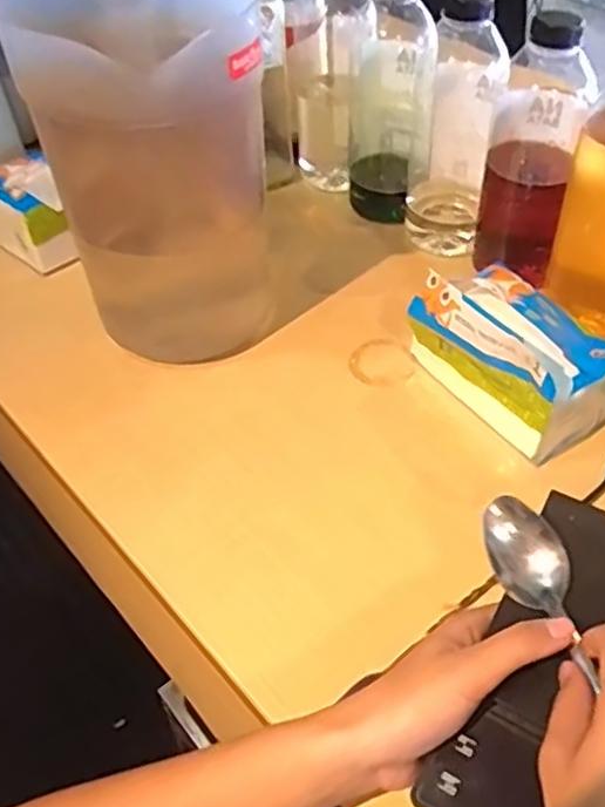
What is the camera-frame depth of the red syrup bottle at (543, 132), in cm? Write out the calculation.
Opposite edges: (573, 11), (499, 265)
Actual span across the line of sight ≈ 23.2 cm
Span in pixels = √((573 − 499)² + (265 − 11)²) = 265 px
Focal length ≈ 730 px
Distance = focal length × actual span ÷ span in pixels = 730 × 23.2 ÷ 265 = 63.9 cm
